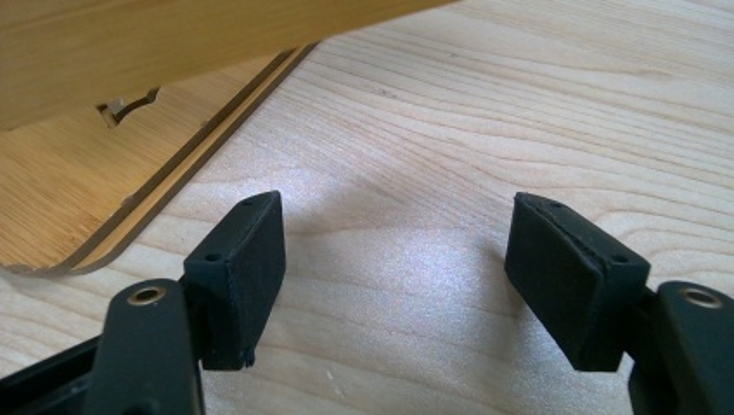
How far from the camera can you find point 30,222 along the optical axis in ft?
0.340

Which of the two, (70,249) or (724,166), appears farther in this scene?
(724,166)

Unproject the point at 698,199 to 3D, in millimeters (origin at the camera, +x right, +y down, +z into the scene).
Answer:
(104, -2, 116)

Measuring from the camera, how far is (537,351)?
0.095 m

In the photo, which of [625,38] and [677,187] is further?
[625,38]

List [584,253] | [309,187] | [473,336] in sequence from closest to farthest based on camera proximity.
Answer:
[584,253], [473,336], [309,187]

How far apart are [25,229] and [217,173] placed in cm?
5.2

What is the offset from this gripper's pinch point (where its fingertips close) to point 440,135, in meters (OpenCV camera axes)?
(0.016, -0.031, 0.015)

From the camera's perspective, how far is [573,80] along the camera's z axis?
14.0 cm

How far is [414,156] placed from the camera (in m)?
0.123

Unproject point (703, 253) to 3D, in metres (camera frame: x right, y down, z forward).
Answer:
(0.098, 0.013, 0.108)

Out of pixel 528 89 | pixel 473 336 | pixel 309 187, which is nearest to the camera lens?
pixel 473 336

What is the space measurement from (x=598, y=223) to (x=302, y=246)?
0.088 metres

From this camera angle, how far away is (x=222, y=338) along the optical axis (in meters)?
0.066

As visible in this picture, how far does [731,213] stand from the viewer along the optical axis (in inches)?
4.50

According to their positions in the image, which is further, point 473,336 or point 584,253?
point 473,336

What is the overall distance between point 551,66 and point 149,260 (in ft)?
0.505

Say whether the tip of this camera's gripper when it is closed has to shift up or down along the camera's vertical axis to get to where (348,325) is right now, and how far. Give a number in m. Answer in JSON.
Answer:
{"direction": "down", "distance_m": 0.024}

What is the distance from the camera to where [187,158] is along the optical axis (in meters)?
0.118

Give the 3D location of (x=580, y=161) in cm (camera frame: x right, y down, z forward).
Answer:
(7.0, -1.5, 12.3)

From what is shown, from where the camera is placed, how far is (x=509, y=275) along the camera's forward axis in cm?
10.3

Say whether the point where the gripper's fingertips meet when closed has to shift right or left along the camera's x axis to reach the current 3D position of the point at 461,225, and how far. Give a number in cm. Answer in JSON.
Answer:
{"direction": "right", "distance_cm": 1.9}

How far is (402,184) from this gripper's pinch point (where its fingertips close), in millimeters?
15

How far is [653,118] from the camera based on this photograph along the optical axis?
132 mm

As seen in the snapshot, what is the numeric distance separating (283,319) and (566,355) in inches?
2.59

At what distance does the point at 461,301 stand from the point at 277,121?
3.28 inches

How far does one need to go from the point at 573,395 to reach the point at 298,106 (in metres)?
0.118
